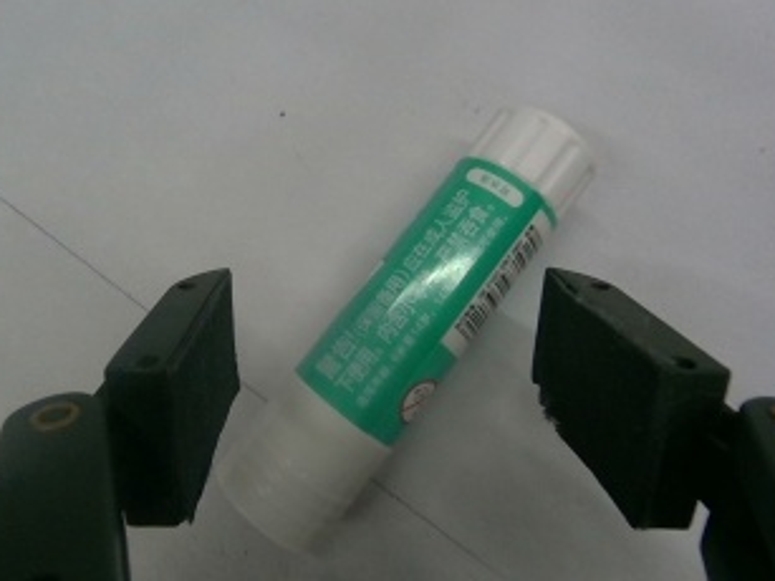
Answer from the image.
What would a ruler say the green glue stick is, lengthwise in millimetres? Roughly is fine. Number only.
95
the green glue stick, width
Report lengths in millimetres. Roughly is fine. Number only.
22
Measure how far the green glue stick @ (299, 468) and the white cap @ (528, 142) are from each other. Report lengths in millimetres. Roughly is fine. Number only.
75
